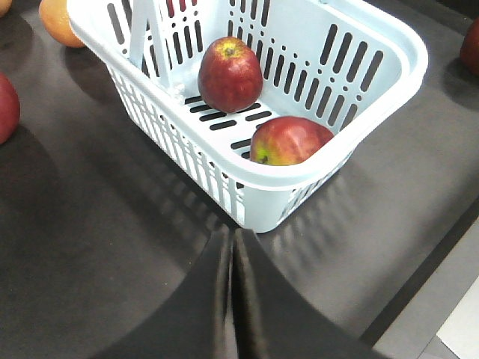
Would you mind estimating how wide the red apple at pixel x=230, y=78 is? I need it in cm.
7.1 centimetres
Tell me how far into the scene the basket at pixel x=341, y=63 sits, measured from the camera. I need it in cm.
36.4 centimetres
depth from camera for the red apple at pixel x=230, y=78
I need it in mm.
395 millimetres
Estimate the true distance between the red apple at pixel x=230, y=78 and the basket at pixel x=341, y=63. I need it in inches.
4.5 inches
